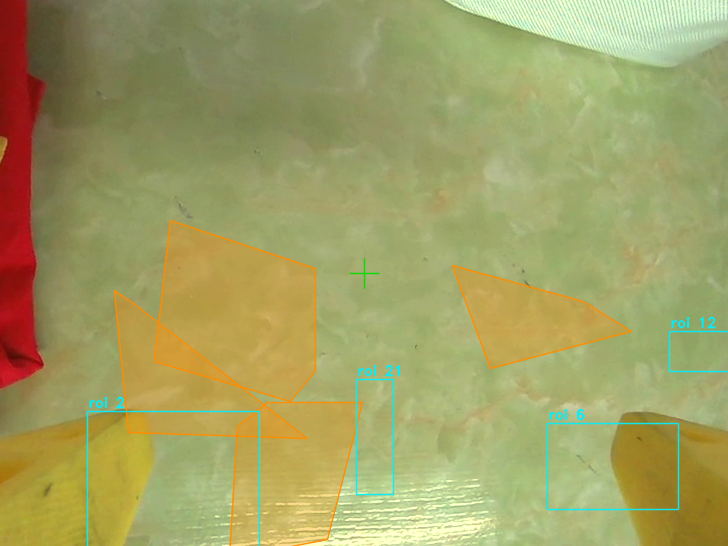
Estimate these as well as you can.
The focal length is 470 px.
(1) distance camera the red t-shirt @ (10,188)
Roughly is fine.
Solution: I'd estimate 17cm.
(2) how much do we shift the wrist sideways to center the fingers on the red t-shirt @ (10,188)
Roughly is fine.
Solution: Around 14cm to the left.
